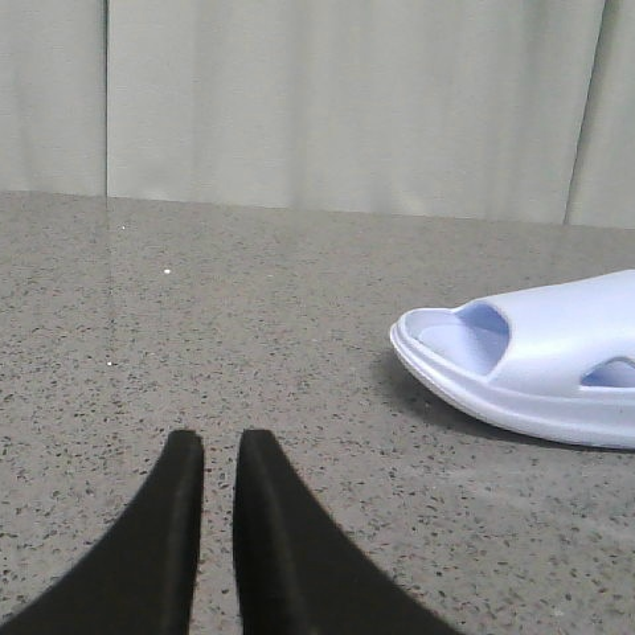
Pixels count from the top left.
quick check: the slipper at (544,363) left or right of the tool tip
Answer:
Should be right.
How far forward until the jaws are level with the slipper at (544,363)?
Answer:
Around 151 millimetres forward.
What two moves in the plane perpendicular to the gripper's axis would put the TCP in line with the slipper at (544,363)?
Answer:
It's 138 millimetres right and 54 millimetres down.
